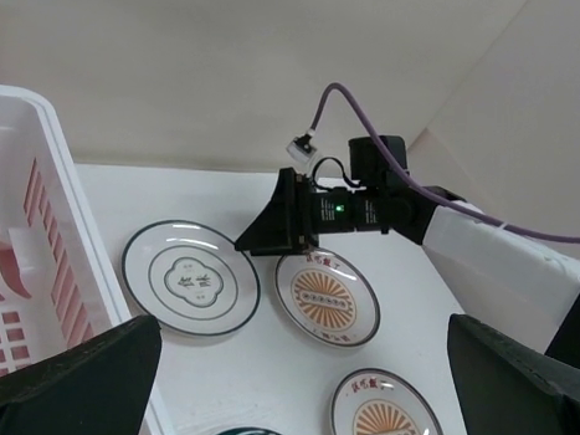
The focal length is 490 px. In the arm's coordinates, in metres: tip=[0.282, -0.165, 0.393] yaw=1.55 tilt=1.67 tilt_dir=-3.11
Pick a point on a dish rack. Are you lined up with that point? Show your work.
Dish rack: pixel (19, 286)
Going straight down, the gripper lands: below the picture
Error right in the picture ~ -0.145 m
Error up in the picture ~ 0.233 m
Picture right, in the arm's axes = (cos(yaw), sin(yaw)) = (cos(1.55), sin(1.55)) = (0.021, 1.000)
Picture up, in the arm's axes = (-sin(yaw), cos(yaw)) = (-1.000, 0.021)
Move = error right * picture right + error up * picture up = -0.145 * (0.021, 1.000) + 0.233 * (-1.000, 0.021) = (-0.236, -0.140) m
New position = tip + move = (0.282, -0.165) + (-0.236, -0.140) = (0.046, -0.305) m
Distance to move = sqrt((-0.236)**2 + (-0.140)**2) = 0.274 m
Lined up (within 0.02 m)? 0.274 >= 0.02, so no
